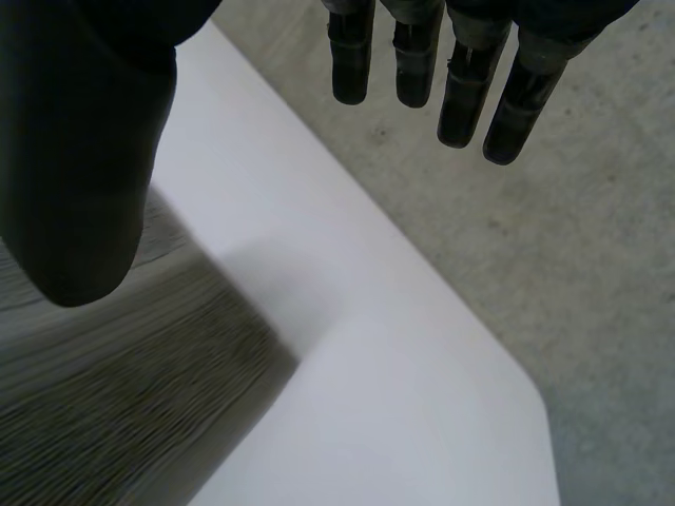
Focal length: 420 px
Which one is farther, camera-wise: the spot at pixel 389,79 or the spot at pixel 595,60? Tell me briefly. I'd go with the spot at pixel 389,79.
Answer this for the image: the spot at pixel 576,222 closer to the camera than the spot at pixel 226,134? no
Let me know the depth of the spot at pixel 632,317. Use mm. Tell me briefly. The camera is 540 mm from the spot at pixel 632,317.
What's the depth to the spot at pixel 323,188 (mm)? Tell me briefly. Estimated at 523 mm.
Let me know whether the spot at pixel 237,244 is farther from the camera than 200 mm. yes
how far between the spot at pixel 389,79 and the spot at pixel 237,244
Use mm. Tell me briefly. Estimated: 373 mm.
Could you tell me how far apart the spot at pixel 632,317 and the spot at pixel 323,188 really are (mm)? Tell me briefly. 438 mm
